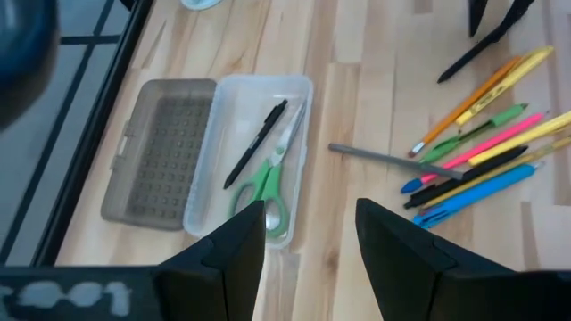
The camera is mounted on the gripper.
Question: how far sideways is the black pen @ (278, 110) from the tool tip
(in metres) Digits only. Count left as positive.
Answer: 0.023

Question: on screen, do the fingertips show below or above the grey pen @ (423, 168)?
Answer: below

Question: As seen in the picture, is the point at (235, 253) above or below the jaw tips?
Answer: below

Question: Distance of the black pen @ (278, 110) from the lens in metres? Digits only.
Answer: 0.389

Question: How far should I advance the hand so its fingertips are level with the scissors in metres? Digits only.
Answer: 0.235

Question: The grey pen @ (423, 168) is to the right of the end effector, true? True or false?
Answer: true

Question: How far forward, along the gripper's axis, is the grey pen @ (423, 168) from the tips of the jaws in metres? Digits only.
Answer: 0.203

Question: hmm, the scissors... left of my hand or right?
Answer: left

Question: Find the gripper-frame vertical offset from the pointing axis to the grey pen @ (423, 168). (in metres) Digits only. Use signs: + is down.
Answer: 0.059

